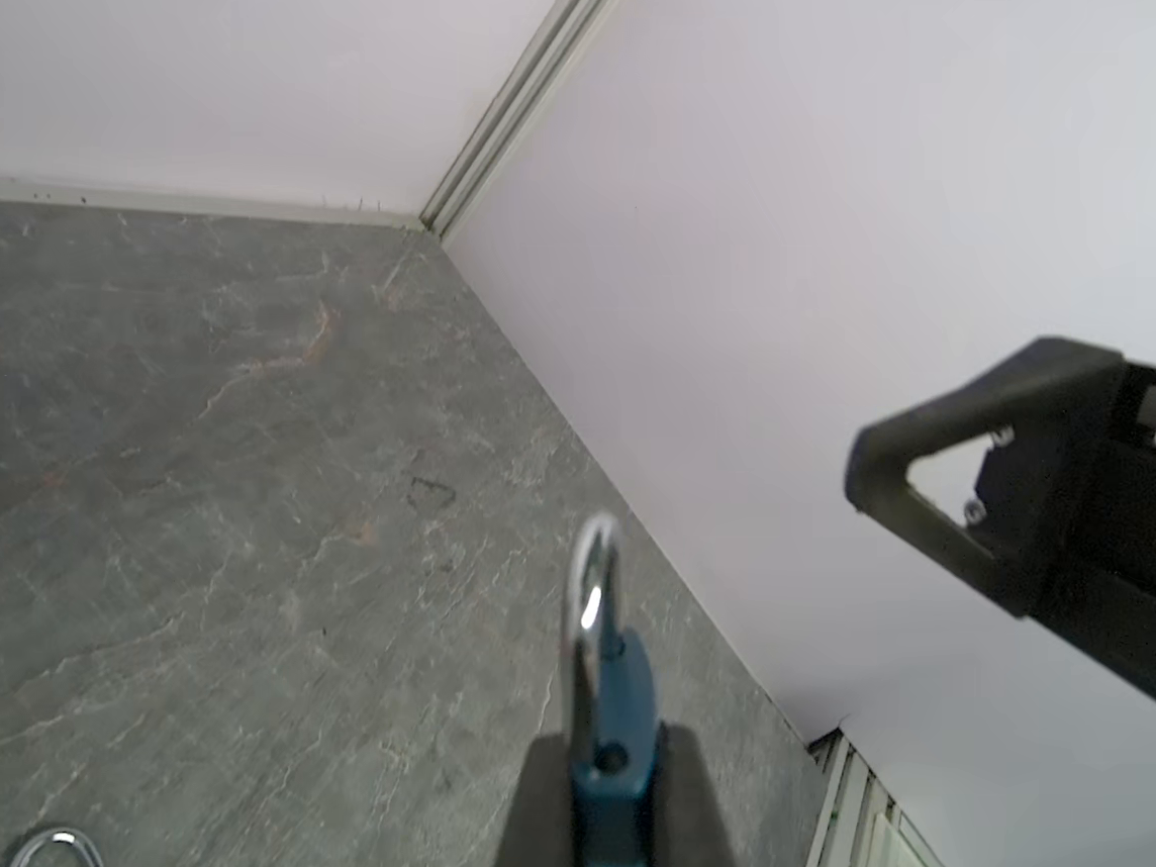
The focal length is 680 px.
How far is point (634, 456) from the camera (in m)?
0.774
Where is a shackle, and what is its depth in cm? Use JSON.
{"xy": [588, 592], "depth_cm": 9.1}
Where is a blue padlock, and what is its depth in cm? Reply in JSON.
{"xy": [613, 825], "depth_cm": 7.8}
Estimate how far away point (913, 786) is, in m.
0.692
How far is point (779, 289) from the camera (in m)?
0.681
